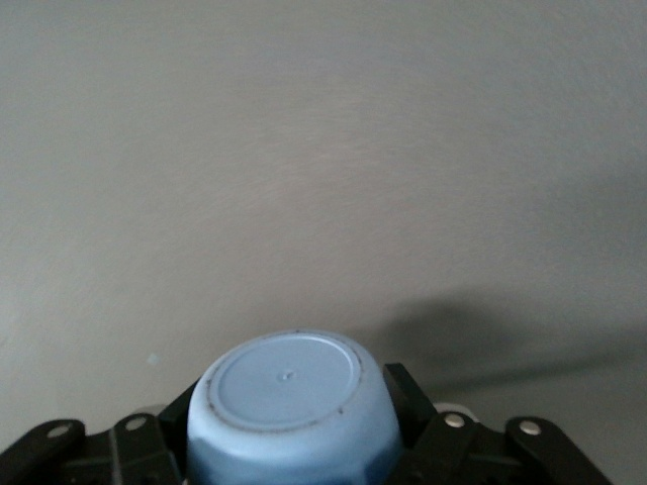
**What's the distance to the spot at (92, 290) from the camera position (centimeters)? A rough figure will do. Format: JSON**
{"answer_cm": 26}

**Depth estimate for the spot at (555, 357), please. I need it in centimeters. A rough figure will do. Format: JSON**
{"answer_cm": 15}

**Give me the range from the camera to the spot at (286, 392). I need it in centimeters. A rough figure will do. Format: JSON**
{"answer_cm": 10}

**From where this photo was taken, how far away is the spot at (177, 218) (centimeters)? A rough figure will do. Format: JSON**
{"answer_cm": 22}

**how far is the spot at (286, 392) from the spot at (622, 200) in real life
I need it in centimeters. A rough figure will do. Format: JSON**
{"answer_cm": 13}

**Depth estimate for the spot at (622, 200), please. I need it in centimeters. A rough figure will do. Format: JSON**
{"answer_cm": 14}

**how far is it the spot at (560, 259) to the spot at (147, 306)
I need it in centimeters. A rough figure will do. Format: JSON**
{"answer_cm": 22}

